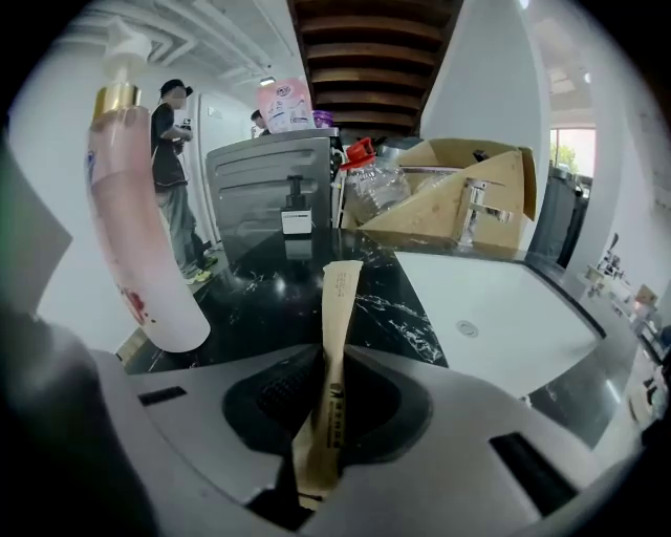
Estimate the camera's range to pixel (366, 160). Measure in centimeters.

41.0 cm

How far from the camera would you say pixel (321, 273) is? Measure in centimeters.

23.1 cm

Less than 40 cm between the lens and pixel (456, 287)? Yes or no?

yes

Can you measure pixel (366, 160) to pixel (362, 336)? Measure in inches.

18.4 in

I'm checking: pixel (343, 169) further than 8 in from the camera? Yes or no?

yes

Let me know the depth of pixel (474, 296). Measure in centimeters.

19.5 cm

